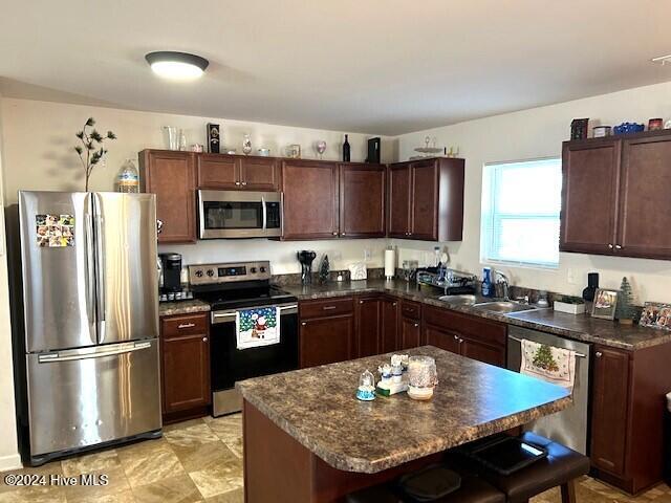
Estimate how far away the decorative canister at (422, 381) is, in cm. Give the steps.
Edge pixels: (422, 355), (422, 400)
True size ≈ 17.9 cm
Size in the image = 400 - 355 = 45 px
Focal length ≈ 500 px
Depth = focal length × true size / size in the image = 500 × 17.9 / 45 = 198.9 cm
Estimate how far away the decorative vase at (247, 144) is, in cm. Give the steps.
Edge pixels: (247, 134), (247, 154)
True size ≈ 18.2 cm
Size in the image = 154 - 134 = 20 px
Depth = focal length × true size / size in the image = 500 × 18.2 / 20 = 455.0 cm
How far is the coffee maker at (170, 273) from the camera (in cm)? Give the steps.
Edge pixels: (170, 252), (172, 292)
True size ≈ 32.3 cm
Size in the image = √((172 - 170)² + (292 - 252)²) = 40 px
Depth = focal length × true size / size in the image = 500 × 32.3 / 40 = 403.7 cm
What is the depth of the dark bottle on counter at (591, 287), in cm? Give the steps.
Edge pixels: (595, 272), (587, 301)
True size ≈ 21.9 cm
Size in the image = √((595 - 587)² + (301 - 272)²) = 30 px
Depth = focal length × true size / size in the image = 500 × 21.9 / 30 = 365.0 cm
